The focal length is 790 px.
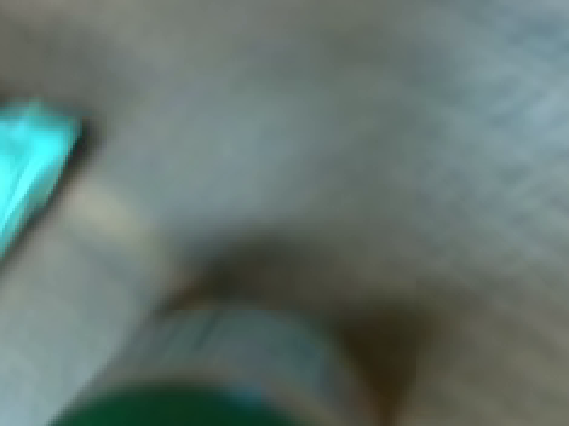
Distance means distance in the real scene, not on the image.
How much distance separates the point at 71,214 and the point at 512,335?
0.348ft

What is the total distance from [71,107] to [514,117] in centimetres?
9.9

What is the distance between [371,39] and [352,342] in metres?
0.068

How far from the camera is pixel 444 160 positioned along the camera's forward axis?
176 mm

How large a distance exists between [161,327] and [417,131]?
0.071 metres

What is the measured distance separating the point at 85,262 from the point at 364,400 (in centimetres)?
7.3

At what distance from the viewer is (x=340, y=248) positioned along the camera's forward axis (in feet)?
0.592

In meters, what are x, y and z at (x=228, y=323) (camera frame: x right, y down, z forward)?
(-0.012, 0.024, 0.168)

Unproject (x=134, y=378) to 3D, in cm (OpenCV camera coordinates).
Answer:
(-2.6, 2.8, 13.2)

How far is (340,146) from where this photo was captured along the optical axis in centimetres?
17.8

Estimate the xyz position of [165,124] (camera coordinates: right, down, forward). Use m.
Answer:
(-0.027, -0.020, 0.180)

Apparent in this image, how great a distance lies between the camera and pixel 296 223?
18.1 centimetres

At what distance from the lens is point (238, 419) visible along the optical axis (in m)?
0.120

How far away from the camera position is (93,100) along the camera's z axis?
0.594 feet

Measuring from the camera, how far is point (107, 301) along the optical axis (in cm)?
18.7

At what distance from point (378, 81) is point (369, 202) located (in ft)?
0.087

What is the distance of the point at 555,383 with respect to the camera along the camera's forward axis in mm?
180

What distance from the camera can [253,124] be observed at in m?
0.179
